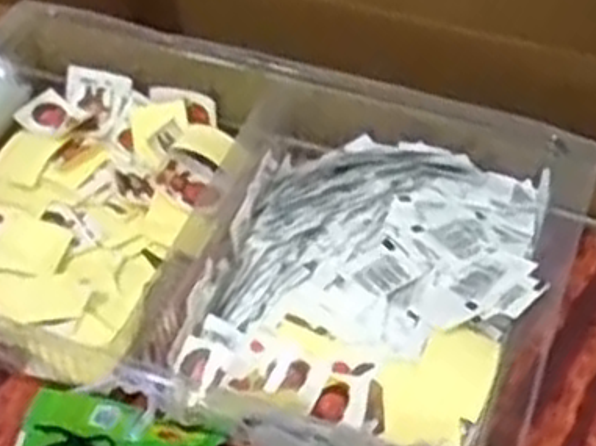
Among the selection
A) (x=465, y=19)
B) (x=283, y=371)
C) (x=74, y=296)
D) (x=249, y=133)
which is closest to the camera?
(x=283, y=371)

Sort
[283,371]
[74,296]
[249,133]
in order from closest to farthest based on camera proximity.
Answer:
[283,371] → [74,296] → [249,133]

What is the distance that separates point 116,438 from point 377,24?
1.893 ft

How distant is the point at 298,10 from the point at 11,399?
0.563 m

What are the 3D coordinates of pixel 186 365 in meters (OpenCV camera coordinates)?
(-0.048, 0.062, 0.460)

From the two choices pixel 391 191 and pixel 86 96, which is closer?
pixel 391 191

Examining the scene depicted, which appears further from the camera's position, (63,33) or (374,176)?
(63,33)

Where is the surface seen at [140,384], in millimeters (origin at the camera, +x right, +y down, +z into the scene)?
(-66, 67, 443)

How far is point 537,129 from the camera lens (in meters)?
0.522

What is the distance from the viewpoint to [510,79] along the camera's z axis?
3.000 ft

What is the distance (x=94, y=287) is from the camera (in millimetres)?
510

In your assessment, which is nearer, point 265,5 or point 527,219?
point 527,219

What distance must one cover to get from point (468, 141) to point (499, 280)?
4.09 inches

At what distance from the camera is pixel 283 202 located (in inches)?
20.03

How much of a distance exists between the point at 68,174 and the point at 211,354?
0.156 m

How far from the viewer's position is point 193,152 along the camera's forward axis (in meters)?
0.561

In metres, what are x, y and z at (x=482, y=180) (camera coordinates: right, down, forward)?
(0.090, -0.021, 0.523)

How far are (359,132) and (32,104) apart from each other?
182mm

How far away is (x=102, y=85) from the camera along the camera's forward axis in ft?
1.943

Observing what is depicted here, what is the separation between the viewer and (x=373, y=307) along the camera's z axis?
45.7cm

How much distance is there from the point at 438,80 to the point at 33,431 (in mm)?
595

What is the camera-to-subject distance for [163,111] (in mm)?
578

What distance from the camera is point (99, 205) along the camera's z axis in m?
0.546
